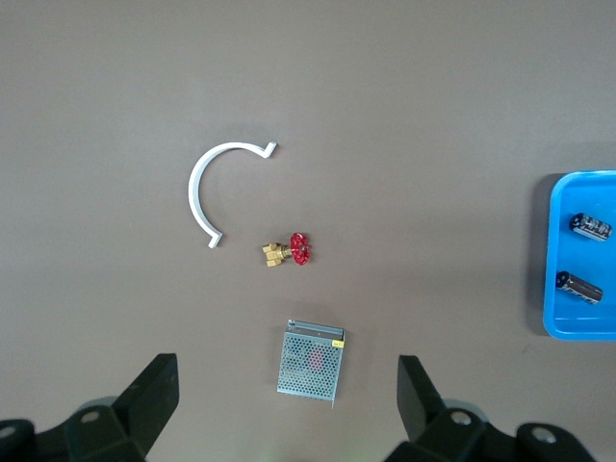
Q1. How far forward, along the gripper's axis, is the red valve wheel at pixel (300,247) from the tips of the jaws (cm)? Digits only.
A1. 42.0

